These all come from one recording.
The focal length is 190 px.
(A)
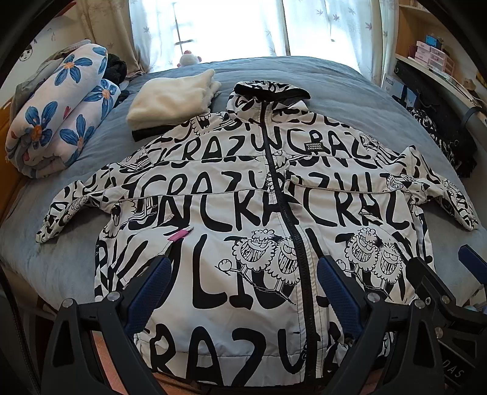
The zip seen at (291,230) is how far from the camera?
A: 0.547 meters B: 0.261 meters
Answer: B: 0.261 meters
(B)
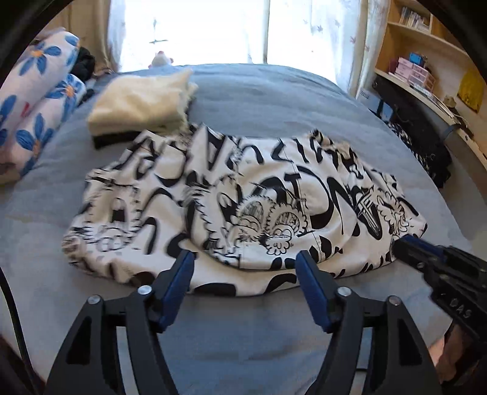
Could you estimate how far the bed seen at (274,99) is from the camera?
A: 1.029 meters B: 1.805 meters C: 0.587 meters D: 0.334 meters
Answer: C: 0.587 meters
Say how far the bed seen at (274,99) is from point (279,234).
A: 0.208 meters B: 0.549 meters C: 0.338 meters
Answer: B: 0.549 meters
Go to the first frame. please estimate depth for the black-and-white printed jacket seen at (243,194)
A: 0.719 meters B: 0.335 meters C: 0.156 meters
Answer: B: 0.335 meters
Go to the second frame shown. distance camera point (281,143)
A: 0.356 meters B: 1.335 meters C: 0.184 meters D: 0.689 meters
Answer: A: 0.356 meters
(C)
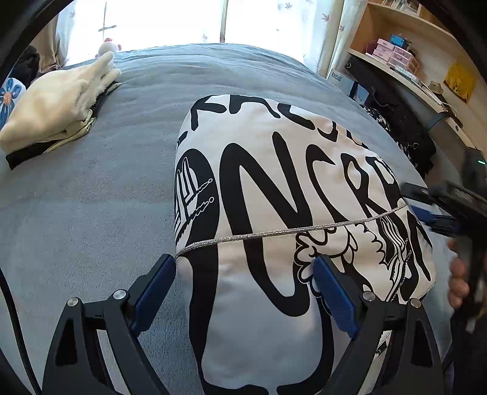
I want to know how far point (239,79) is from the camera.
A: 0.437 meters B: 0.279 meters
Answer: A: 0.437 meters
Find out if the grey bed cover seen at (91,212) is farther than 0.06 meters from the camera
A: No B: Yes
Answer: B: Yes
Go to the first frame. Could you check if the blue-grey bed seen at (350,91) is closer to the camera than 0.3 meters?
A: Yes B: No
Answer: B: No
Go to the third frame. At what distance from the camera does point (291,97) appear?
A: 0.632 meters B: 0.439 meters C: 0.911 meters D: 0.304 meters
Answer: B: 0.439 meters
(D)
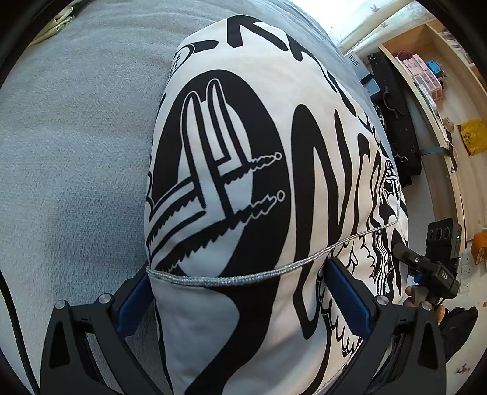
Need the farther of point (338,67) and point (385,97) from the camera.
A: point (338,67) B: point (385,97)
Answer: B: point (385,97)
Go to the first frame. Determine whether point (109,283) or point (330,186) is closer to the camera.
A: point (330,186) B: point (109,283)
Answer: B: point (109,283)
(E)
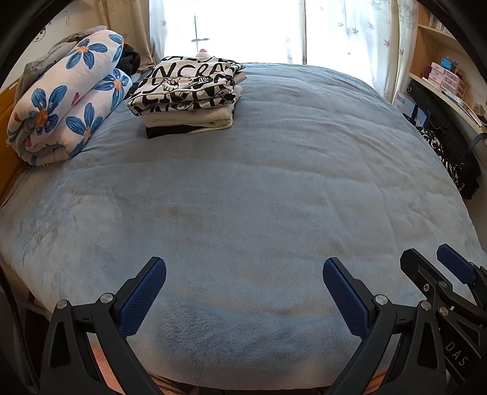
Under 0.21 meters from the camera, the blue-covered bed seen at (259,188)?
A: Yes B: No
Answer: B: No
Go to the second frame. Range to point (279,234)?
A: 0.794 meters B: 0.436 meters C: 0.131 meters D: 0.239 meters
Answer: D: 0.239 meters
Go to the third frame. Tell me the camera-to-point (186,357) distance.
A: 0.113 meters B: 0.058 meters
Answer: A: 0.113 meters
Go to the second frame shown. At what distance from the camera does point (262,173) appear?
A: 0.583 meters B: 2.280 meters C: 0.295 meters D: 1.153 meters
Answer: C: 0.295 meters
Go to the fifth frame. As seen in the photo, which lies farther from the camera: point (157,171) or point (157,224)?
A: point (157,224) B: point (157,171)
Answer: B: point (157,171)
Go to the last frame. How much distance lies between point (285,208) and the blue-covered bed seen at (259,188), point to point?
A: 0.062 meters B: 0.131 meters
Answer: A: 0.062 meters
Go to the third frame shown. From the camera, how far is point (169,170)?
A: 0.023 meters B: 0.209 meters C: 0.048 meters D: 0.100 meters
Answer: B: 0.209 meters
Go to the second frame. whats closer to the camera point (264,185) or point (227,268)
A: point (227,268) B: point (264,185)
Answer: A: point (227,268)
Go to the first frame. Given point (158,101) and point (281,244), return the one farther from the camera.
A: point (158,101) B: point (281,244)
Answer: A: point (158,101)
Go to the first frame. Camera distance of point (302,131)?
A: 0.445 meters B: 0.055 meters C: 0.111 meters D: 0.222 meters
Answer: A: 0.445 meters
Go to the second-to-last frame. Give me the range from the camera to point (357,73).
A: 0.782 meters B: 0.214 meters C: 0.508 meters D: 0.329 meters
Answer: A: 0.782 meters
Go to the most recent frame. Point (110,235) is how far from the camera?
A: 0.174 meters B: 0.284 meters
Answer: B: 0.284 meters
